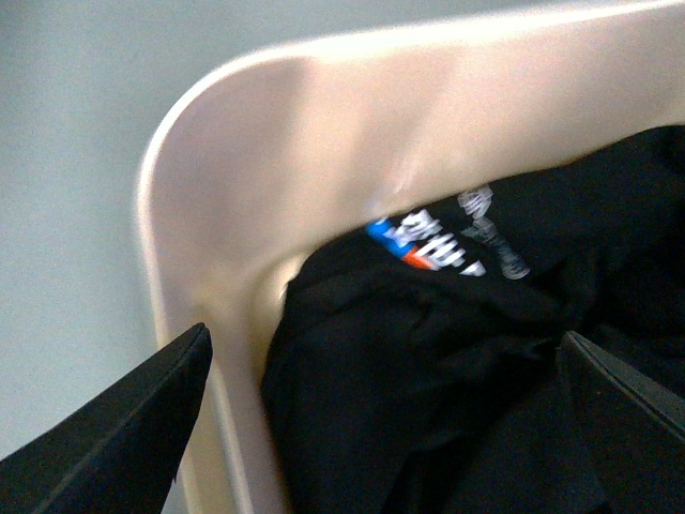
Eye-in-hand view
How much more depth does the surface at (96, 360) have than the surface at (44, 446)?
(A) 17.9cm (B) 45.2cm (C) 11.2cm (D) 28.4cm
(D)
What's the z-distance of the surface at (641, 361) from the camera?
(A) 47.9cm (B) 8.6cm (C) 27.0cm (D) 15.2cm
(C)
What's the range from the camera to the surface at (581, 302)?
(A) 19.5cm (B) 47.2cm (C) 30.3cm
(C)
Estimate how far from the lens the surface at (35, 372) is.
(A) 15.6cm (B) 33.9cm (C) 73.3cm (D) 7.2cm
(B)
